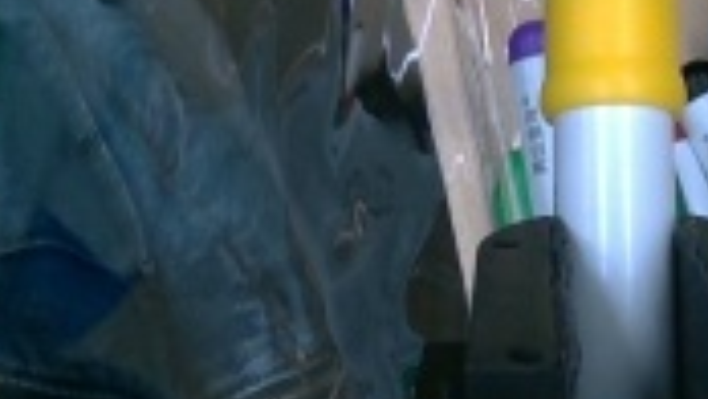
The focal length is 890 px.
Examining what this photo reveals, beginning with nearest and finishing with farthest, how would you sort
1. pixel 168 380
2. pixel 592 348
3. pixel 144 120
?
1. pixel 592 348
2. pixel 168 380
3. pixel 144 120

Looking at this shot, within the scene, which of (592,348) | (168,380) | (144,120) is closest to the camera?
(592,348)

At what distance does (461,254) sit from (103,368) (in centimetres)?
9.8

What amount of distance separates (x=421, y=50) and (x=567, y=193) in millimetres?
134

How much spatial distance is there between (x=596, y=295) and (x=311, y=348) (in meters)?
0.18

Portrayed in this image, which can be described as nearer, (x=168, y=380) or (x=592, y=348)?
(x=592, y=348)

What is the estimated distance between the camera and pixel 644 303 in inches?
3.84

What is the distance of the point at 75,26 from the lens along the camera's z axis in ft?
1.03

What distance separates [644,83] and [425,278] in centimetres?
14.4

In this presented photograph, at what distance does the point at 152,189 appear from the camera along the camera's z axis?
29.3 cm

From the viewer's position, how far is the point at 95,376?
24.2 cm

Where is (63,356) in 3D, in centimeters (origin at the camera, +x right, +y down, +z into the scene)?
(-7.0, 3.9, 23.7)

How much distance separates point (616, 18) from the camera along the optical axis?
0.11 metres

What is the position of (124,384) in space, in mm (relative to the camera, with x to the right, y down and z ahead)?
(-59, 50, 251)

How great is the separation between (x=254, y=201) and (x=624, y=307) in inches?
7.99

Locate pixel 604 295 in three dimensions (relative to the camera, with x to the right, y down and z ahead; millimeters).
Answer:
(29, 11, 99)

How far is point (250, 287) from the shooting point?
0.28 m

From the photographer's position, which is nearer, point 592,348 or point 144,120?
point 592,348

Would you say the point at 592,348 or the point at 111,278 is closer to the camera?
the point at 592,348

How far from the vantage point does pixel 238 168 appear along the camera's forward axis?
296 mm

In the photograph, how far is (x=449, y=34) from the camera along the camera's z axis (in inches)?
9.14

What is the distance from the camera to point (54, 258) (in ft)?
0.83
